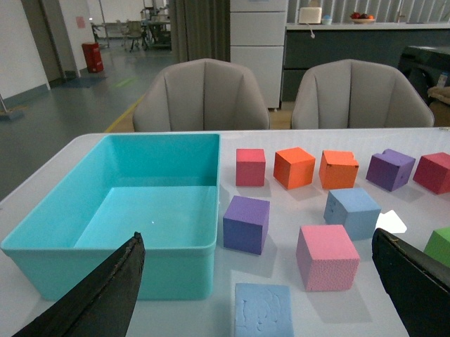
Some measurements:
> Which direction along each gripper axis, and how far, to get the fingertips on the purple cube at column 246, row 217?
2.2 cm right / 18.8 cm down / 23.8 cm forward
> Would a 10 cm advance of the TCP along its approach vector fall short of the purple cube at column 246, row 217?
yep
